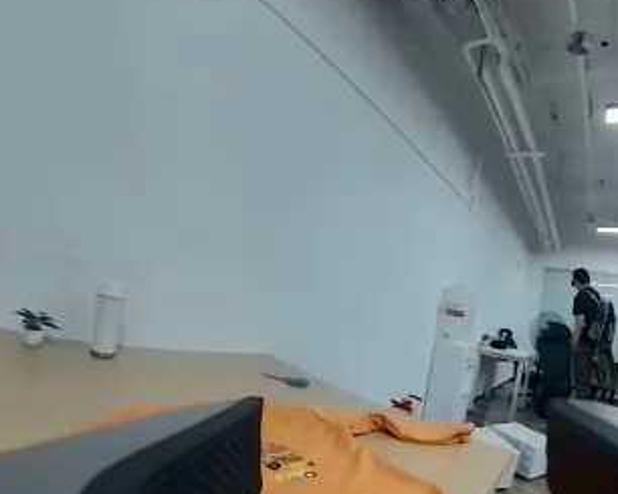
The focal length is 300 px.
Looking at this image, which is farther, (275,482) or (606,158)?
(606,158)

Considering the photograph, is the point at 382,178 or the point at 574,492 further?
the point at 382,178

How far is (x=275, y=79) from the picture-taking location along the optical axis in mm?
1244

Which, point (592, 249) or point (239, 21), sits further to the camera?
point (592, 249)

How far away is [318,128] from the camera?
1.411 meters

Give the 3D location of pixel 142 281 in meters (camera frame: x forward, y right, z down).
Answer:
(0.979, -0.533, 0.103)

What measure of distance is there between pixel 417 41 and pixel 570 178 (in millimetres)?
3833

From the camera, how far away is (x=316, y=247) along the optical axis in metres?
1.442

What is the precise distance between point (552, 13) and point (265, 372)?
3.172 meters

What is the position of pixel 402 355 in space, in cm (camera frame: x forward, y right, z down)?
(194.7, 61.3, 75.6)

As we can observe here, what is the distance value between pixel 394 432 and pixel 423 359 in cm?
174.0

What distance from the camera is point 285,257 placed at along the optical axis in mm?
1332

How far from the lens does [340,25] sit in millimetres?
1445

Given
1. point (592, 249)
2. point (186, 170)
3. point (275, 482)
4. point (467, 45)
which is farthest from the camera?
point (592, 249)

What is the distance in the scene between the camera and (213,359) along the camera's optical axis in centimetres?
103.0

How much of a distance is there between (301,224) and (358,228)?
1.243 ft

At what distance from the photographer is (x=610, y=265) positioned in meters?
3.315

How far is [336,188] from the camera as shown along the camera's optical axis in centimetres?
150.5

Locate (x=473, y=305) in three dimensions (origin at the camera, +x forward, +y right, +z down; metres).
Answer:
(2.160, 1.290, 0.477)

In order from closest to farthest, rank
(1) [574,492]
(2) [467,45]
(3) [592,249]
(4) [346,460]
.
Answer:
(1) [574,492] < (4) [346,460] < (2) [467,45] < (3) [592,249]

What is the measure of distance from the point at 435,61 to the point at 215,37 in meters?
1.857

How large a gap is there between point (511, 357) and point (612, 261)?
295.1 cm

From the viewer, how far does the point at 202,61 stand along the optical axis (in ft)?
3.431
